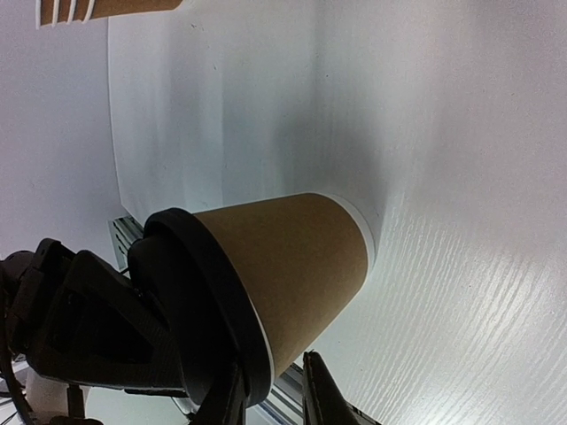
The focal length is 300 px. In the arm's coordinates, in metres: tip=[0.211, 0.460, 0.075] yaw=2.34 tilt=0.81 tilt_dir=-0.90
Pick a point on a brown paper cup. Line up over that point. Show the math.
Brown paper cup: at (296, 250)
Spot straight below the gripper: (278, 365)
Offset right in the image ≈ -0.018 m (measured parallel to the ground, though from here the point appears right of the landing spot)
Offset up in the image ≈ 0.027 m
Image right, in the arm's axes = (cos(yaw), sin(yaw)) = (cos(2.34), sin(2.34)) = (-0.696, 0.718)
Image up, in the arm's axes = (-sin(yaw), cos(yaw)) = (-0.718, -0.696)
Move = offset right × image right + offset up × image up = -0.018 × (-0.696, 0.718) + 0.027 × (-0.718, -0.696) = (-0.007, -0.032) m
Target = tip + move = (0.211, 0.460) + (-0.007, -0.032) = (0.204, 0.428) m
Length of the move = √((-0.007)² + (-0.032)²) = 0.033 m
Already lined up (within 0.02 m)? 0.033 ≥ 0.02, so no
